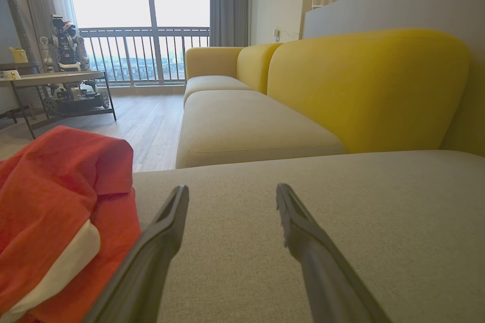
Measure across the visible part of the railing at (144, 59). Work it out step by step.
Physical size ≈ 73.2 cm
Edges: (144, 27), (145, 83)
Size in the image = √((145 - 144)² + (83 - 27)²) = 56 px
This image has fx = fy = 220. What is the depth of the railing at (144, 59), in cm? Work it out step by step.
Distance from the camera = focal length · physical size / size in the image = 220 · 73.2 / 56 = 287.6 cm
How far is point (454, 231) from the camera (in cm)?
28.2
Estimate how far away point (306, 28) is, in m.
1.547
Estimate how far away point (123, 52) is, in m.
3.006
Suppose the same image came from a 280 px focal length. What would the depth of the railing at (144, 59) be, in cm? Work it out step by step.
Distance from the camera = focal length · physical size / size in the image = 280 · 73.2 / 56 = 366.0 cm
